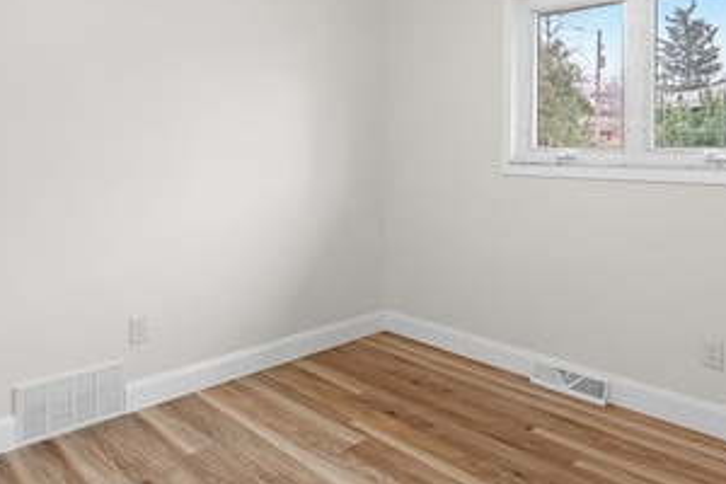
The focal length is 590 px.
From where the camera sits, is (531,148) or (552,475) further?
(531,148)

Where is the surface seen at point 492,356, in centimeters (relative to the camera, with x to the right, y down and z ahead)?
(70, 60, 341)

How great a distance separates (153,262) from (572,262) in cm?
204

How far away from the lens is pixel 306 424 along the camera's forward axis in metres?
2.70

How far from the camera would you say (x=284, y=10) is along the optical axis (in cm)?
311

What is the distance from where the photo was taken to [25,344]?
2412 millimetres

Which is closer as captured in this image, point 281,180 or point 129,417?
point 129,417

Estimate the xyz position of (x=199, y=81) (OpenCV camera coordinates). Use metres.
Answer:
(-0.81, -0.81, 2.79)

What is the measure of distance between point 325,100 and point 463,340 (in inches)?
63.1

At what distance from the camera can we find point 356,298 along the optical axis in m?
3.82

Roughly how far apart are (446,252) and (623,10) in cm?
162

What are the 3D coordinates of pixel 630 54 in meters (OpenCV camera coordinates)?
(1.29, -0.92, 2.80)

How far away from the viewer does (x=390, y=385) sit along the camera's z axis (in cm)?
312

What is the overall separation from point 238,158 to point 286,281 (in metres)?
0.77

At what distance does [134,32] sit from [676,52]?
8.21 feet

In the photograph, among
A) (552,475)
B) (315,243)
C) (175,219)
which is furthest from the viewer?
(315,243)

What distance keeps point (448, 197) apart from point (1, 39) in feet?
7.95

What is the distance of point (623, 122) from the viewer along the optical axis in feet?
9.51

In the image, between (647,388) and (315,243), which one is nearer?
(647,388)

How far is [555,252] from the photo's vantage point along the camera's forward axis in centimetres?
310

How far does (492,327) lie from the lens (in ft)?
11.2

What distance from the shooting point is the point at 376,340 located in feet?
12.5

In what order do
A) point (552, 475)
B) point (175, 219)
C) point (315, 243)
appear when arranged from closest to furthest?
point (552, 475), point (175, 219), point (315, 243)
